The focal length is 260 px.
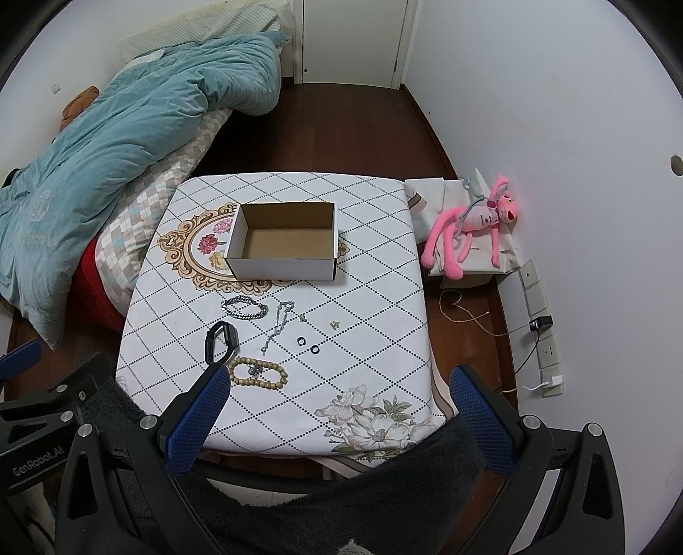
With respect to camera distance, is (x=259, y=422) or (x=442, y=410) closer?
(x=259, y=422)

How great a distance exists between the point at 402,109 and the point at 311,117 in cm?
74.3

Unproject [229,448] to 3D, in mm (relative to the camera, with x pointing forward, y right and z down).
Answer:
(335, -173, 249)

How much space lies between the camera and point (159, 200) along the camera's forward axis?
1.721 ft

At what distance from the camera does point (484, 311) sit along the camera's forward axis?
94.5 cm

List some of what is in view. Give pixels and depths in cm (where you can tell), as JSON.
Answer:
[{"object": "pink plush toy", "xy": [474, 226], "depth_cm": 82.7}, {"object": "thin silver chain", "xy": [278, 326]}, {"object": "silver chain bracelet", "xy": [244, 308]}, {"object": "wooden bead bracelet", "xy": [257, 372]}, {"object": "empty white cardboard box", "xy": [283, 243], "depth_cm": 48.8}, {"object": "white diamond-pattern cloth", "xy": [376, 324], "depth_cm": 43.4}]

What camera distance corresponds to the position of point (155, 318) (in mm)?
406

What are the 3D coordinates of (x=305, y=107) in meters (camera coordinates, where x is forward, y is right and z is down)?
(1.548, -0.245, -1.309)

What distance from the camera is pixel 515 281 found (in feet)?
2.588

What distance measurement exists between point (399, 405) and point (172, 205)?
0.650 metres

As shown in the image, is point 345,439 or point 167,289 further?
point 167,289

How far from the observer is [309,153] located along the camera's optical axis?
50.81 inches

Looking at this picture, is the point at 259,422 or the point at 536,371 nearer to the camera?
the point at 259,422

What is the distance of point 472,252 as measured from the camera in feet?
2.710

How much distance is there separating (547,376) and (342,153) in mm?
1386

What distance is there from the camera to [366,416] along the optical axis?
368mm

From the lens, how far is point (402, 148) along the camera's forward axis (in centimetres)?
137.9

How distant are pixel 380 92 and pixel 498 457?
97.27 inches
